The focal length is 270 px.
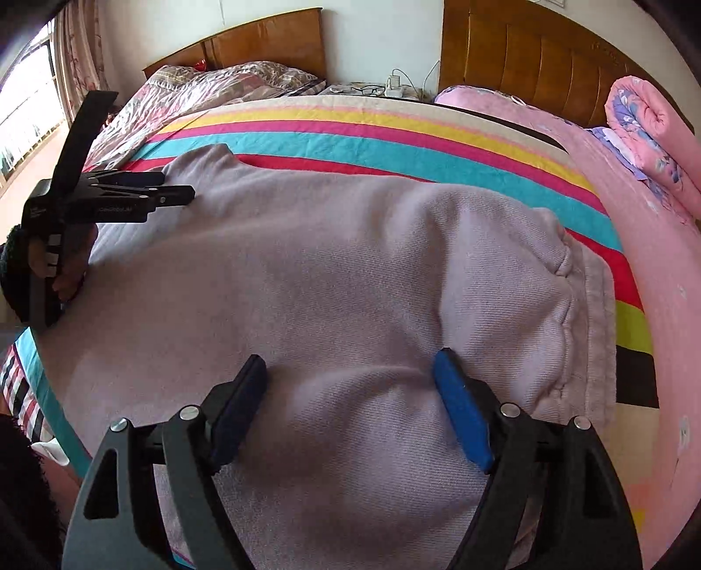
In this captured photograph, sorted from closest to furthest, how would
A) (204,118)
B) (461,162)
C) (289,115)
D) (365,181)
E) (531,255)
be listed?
(531,255) < (365,181) < (461,162) < (289,115) < (204,118)

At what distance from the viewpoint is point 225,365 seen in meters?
0.120

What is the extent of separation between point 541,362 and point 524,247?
5.7cm

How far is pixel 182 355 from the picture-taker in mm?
123

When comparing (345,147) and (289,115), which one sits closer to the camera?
(345,147)

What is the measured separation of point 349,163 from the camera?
23.7cm

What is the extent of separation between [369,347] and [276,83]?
4.855 ft

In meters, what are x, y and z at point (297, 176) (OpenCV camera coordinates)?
(-0.044, -0.092, 0.201)

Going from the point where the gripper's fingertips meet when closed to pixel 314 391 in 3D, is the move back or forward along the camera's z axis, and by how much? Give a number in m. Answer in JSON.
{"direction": "back", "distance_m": 0.024}

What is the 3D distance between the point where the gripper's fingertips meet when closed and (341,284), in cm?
4.0

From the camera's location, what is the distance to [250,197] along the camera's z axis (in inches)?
7.65

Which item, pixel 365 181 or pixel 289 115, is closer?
pixel 365 181

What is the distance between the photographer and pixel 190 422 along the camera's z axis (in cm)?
6.3

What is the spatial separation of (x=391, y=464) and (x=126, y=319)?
0.603ft

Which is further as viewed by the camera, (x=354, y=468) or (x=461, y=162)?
(x=461, y=162)

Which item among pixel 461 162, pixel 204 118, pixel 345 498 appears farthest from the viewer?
pixel 204 118

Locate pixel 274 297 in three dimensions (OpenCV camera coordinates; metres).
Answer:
(-0.041, 0.004, 0.136)

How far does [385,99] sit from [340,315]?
0.394 metres

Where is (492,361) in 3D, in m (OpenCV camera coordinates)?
(0.056, 0.029, 0.096)

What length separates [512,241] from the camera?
0.384 feet

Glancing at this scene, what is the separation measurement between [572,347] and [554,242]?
0.194ft

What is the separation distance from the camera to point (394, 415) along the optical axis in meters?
0.095

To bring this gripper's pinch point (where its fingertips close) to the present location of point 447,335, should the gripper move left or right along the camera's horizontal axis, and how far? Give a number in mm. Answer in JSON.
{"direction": "right", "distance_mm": 41}

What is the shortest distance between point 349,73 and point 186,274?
5.131 feet

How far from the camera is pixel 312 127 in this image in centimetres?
29.5

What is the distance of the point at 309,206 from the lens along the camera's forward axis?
180 mm

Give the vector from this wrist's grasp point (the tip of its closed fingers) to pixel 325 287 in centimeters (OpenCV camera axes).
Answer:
(-1.5, -3.8, 0.6)
